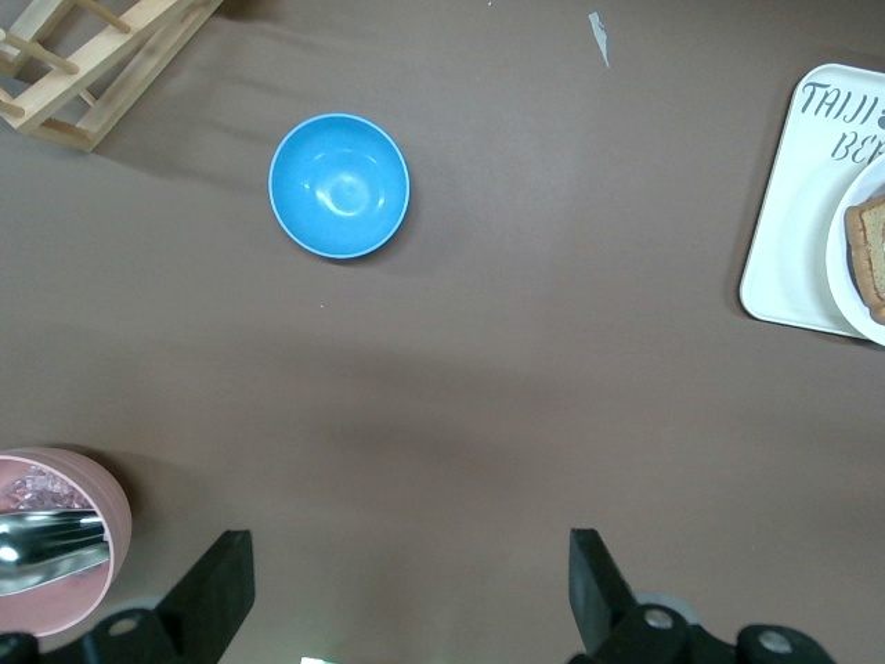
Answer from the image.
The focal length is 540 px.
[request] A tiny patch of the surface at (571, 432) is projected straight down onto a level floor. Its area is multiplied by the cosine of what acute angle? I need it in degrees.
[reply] 0°
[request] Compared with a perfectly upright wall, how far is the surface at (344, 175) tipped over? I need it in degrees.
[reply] 79°
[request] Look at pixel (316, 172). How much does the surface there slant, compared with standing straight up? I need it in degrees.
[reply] 62°
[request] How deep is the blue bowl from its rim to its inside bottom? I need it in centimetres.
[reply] 3.4 cm
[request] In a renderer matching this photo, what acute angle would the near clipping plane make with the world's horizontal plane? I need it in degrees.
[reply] 9°
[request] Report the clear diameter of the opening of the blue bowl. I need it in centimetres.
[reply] 12.3 cm
